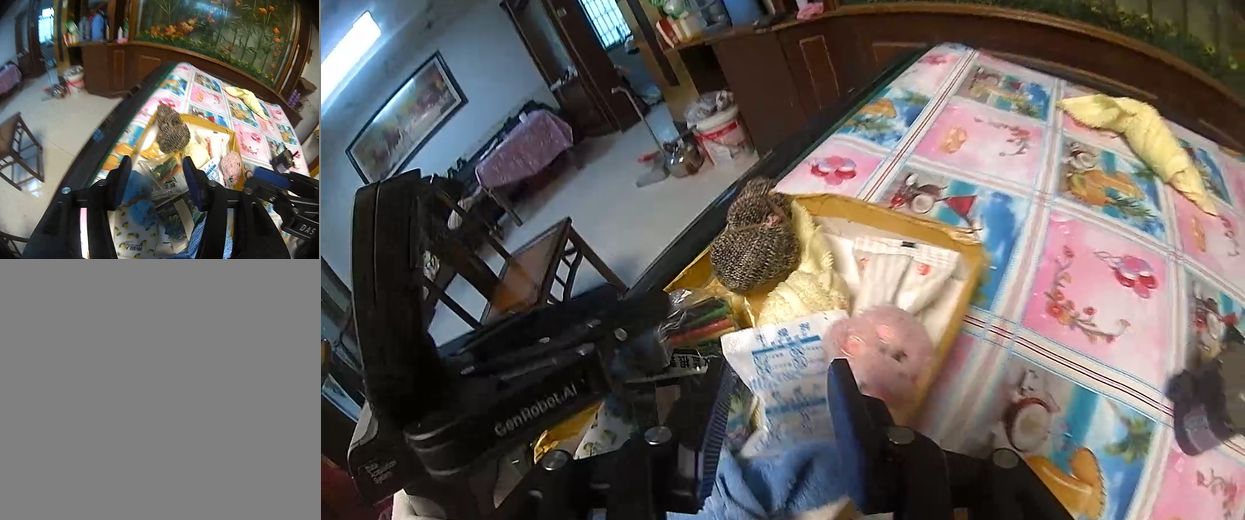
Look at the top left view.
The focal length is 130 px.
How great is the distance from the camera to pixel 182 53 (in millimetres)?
1090

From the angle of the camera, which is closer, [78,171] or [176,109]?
[78,171]

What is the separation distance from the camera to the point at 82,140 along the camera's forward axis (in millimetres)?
1062

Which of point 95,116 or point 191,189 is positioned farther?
point 95,116

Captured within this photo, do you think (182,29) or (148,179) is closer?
(148,179)

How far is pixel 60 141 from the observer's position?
0.990 m

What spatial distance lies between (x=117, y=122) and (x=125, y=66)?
1.306 meters

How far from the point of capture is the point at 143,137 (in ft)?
0.733

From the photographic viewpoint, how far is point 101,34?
1048mm

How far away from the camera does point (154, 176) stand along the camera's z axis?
149 millimetres

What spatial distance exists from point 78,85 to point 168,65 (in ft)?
4.792

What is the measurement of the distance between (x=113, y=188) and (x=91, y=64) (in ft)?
5.358

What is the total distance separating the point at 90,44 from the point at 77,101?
0.776 metres

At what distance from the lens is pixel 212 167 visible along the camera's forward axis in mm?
171

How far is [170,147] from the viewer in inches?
7.23

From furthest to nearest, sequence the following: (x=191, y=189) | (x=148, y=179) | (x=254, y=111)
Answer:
(x=254, y=111), (x=148, y=179), (x=191, y=189)

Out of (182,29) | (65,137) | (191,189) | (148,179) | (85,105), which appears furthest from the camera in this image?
(85,105)

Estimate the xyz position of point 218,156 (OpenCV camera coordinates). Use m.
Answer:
(0.104, 0.048, 0.204)

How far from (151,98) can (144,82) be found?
0.357 ft

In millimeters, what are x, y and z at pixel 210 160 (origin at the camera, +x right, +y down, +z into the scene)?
(77, 46, 176)

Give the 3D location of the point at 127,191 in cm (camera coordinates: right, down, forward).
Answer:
(-3.7, 7.3, 13.2)

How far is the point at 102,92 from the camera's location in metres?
1.489

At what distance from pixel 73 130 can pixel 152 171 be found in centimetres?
131.5
